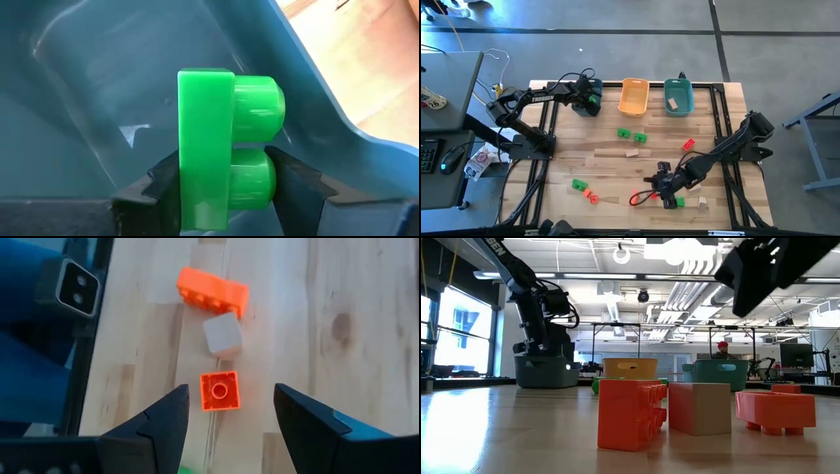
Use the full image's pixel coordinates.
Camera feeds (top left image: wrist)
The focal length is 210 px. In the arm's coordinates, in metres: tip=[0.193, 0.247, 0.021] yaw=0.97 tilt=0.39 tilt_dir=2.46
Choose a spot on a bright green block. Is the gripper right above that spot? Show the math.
Bright green block: pixel (222, 150)
Going straight down, the gripper lands at: (230, 157)
Offset right in the picture ≈ -0.007 m
Offset up in the picture ≈ 0.006 m
Picture right, in the arm's axes = (cos(yaw), sin(yaw)) = (cos(0.97), sin(0.97)) = (0.565, 0.825)
Picture up, in the arm's axes = (-sin(yaw), cos(yaw)) = (-0.825, 0.565)
Move = offset right * picture right + offset up * picture up = -0.007 * (0.565, 0.825) + 0.006 * (-0.825, 0.565) = (-0.009, -0.002) m
Goal = tip + move = (0.193, 0.247) + (-0.009, -0.002) = (0.184, 0.245) m
Distance to move = sqrt((-0.009)^2 + (-0.002)^2) = 0.009 m
Lined up (within 0.02 m)? 0.009 < 0.02, so yes
